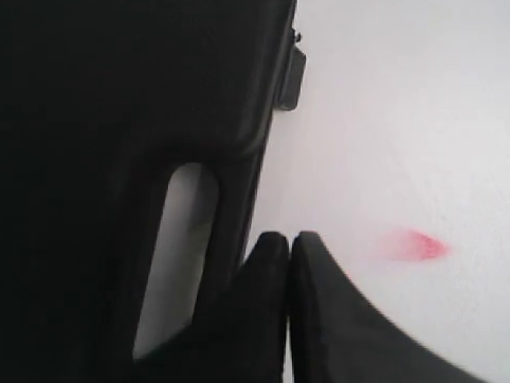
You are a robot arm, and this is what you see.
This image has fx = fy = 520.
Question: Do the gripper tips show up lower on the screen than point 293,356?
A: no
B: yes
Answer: A

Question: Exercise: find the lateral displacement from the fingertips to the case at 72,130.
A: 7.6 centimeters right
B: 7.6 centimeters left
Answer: B

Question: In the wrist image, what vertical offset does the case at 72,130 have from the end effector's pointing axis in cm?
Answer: 1.5 centimeters up

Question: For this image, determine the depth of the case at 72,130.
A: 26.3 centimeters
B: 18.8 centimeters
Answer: B

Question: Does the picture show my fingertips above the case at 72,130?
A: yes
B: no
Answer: B

